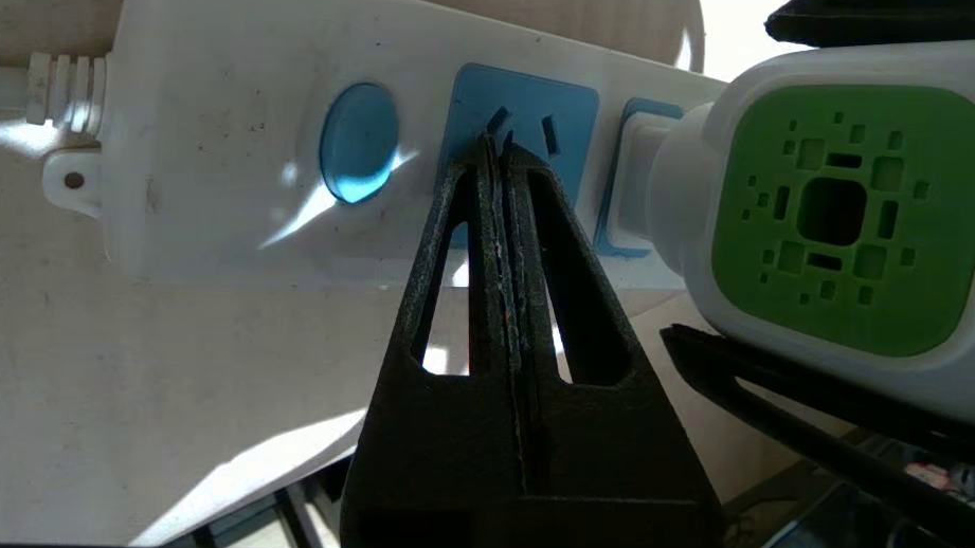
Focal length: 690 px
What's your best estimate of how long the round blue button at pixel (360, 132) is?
0.022 m.
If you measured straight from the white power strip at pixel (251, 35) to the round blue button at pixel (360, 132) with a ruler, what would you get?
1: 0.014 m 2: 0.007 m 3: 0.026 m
3
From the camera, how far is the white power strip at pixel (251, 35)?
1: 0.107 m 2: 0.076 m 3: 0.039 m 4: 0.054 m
1
